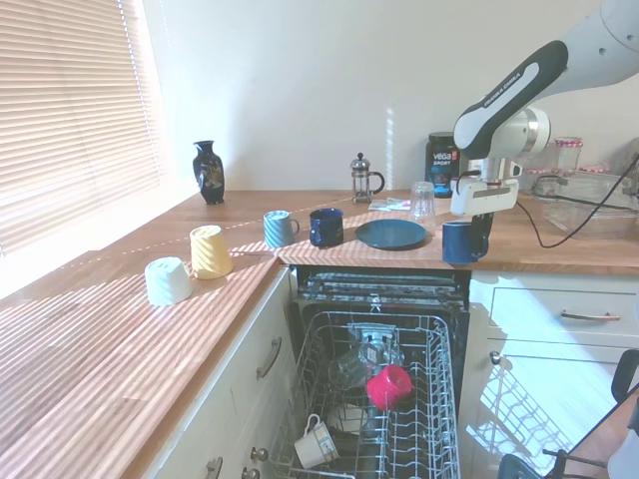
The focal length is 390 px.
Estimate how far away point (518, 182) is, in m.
0.91
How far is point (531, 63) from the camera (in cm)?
60.5
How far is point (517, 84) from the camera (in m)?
0.63
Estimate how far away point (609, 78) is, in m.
0.56
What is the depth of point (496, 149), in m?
0.73
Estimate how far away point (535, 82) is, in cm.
60.0
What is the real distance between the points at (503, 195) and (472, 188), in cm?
11.8
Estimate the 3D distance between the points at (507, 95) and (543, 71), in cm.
6.9
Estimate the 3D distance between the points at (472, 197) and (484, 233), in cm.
11.0
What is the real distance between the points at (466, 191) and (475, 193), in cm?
3.4
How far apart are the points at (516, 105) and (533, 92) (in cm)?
3.3
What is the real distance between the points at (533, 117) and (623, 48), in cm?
21.8
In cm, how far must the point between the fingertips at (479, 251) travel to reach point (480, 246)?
2.2
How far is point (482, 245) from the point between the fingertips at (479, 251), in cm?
2.3
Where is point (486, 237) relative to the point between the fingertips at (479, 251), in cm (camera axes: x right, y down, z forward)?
0.9, -3.5, -1.7
